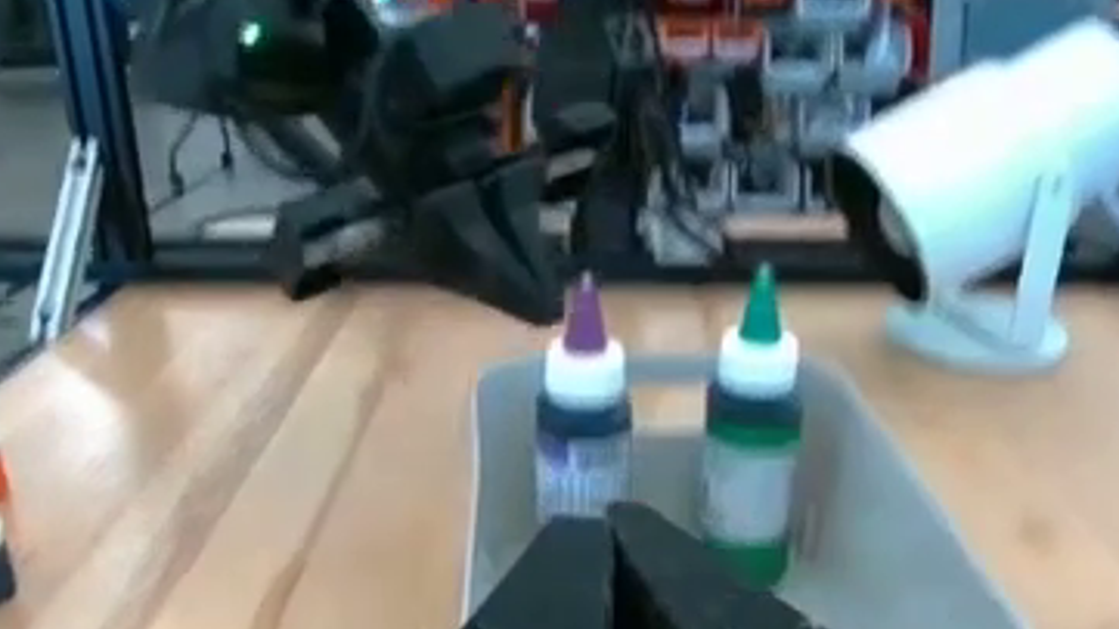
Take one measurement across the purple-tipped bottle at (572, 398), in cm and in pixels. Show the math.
True size ~ 3.0 cm
Opposite edges: (540, 398), (627, 398)
Size in pixels = 627 - 540 = 87 px
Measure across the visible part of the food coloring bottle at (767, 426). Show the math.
True size ~ 3.2 cm
Opposite edges: (708, 422), (801, 429)
Size in pixels = sqrt((801 - 708)**2 + (429 - 422)**2) = 93 px
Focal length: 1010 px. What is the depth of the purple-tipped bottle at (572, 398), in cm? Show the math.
Distance from the camera = focal length * true size / size in pixels = 1010 * 3.0 / 87 = 34.8 cm
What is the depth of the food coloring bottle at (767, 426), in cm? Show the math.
Distance from the camera = focal length * true size / size in pixels = 1010 * 3.2 / 93 = 34.8 cm
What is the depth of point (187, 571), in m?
0.411
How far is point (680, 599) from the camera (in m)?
0.080
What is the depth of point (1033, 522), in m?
0.431
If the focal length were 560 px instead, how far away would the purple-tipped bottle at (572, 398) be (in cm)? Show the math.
Distance from the camera = focal length * true size / size in pixels = 560 * 3.0 / 87 = 19.3 cm
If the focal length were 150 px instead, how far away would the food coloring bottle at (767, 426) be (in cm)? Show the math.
Distance from the camera = focal length * true size / size in pixels = 150 * 3.2 / 93 = 5.2 cm
